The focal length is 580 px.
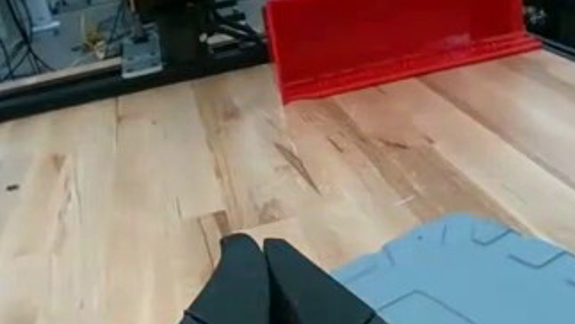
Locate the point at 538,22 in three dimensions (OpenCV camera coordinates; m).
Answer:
(0.317, -0.179, 0.780)

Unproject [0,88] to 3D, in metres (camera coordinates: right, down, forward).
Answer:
(-0.401, -0.104, 0.764)

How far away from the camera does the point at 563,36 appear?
0.785 metres

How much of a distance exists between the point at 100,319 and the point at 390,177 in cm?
23.5

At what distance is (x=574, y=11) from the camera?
77.3cm

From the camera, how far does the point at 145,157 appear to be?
1.754 ft

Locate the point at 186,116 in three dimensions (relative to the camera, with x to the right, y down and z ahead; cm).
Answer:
(-11.0, -4.9, 61.2)

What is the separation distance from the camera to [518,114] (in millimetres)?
511

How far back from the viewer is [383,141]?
19.72 inches

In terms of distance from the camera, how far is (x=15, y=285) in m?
0.380

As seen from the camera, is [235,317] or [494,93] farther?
[494,93]

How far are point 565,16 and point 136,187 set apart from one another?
59.5 centimetres

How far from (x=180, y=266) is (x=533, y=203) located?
0.770 feet

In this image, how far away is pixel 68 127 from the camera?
63.7 centimetres

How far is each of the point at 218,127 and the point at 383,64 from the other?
190 millimetres

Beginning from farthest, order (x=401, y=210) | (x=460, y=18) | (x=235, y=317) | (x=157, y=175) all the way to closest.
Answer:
(x=460, y=18)
(x=157, y=175)
(x=401, y=210)
(x=235, y=317)

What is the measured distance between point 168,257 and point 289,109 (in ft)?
0.801

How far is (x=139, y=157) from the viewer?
1.758ft

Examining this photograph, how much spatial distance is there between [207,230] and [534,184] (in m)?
0.228

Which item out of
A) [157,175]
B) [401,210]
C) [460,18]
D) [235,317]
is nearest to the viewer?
[235,317]

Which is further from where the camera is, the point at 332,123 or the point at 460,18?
the point at 460,18

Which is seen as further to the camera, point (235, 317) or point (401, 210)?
point (401, 210)

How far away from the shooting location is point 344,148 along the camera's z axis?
49.7 cm
